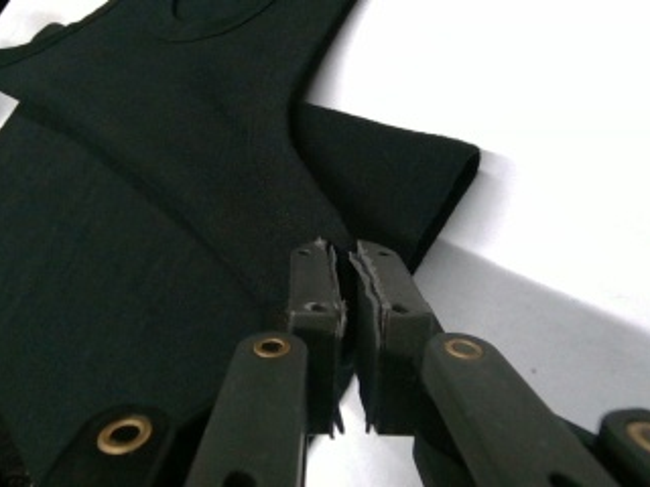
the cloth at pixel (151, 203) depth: 21 cm
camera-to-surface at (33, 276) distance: 24 cm
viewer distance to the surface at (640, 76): 13 cm
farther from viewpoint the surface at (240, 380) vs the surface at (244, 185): The surface at (244, 185)
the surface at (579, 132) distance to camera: 13 cm
